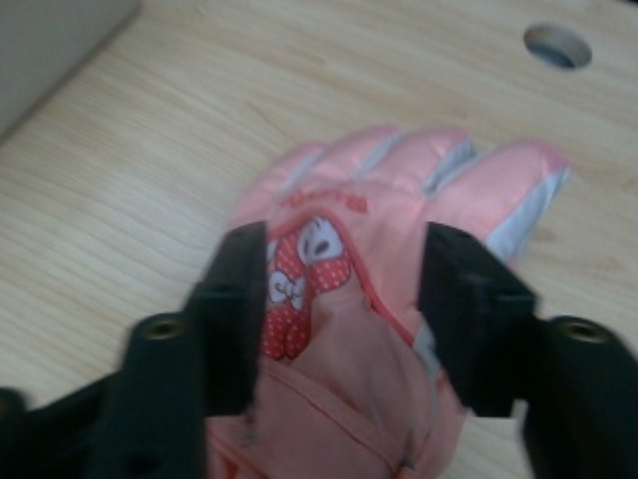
Prompt: What's the length of the vector from the glove at (399, 188) to the point at (74, 120)?
Response: 205 millimetres

Prompt: Looking at this photo, what's the depth of the glove at (399, 188)?
Response: 131 millimetres

Prompt: Find the distance between the point at (110, 294) and the point at (369, 98).
Response: 189 millimetres

Prompt: Is the point at (369, 98) at less than 200 millimetres from the camera?
Response: no

